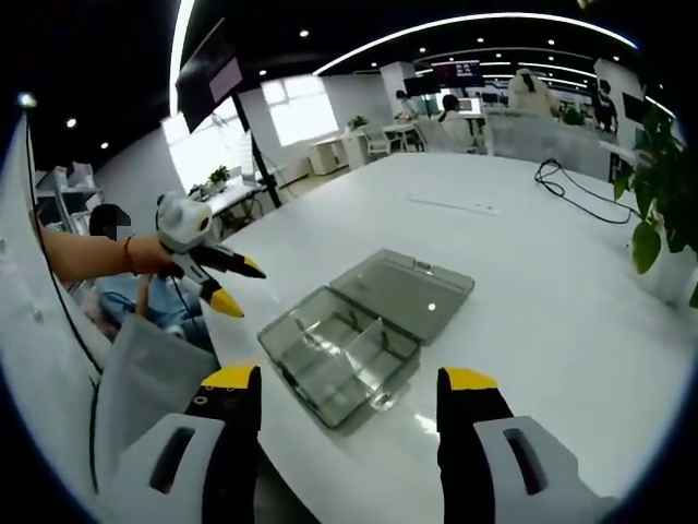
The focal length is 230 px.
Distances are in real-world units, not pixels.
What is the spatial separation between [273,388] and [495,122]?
5.990 ft

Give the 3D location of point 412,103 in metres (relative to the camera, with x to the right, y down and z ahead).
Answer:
(1.119, -2.921, 3.254)

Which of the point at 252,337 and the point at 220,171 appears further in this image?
the point at 220,171

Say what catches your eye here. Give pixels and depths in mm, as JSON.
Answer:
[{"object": "box", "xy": [339, 354], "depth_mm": 207}]

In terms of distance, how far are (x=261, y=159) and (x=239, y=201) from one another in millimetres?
275

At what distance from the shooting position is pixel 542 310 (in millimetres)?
215

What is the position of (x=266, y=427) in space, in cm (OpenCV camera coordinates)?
(-9.2, 17.7, 19.7)

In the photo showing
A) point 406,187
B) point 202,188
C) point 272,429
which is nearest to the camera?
point 272,429

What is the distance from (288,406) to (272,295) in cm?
22.2

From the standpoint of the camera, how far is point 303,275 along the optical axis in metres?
0.424

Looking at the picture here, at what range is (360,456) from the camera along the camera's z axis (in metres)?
0.158

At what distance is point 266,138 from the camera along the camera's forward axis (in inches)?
164.10

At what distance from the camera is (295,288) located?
400 mm

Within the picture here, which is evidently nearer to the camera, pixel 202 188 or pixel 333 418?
pixel 333 418

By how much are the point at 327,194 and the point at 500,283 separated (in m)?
0.684

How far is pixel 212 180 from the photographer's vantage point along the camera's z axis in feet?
8.837

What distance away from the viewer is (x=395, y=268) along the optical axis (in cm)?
33.1

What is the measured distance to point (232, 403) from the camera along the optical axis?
9.8 centimetres
